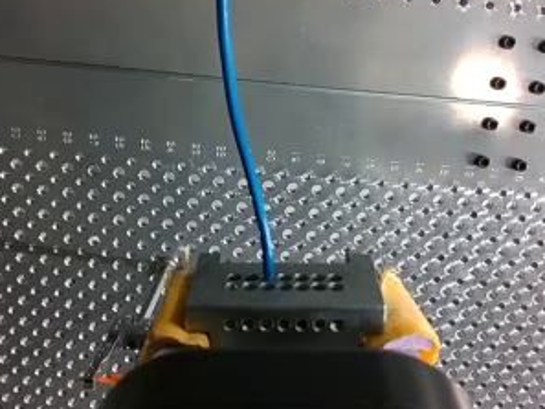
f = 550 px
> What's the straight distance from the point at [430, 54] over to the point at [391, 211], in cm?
12.6
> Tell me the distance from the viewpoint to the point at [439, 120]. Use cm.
43.2
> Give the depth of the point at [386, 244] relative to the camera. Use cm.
46.3
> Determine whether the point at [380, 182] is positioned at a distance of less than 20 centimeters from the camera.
no
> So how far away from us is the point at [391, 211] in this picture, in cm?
45.4
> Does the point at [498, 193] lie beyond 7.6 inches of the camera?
yes
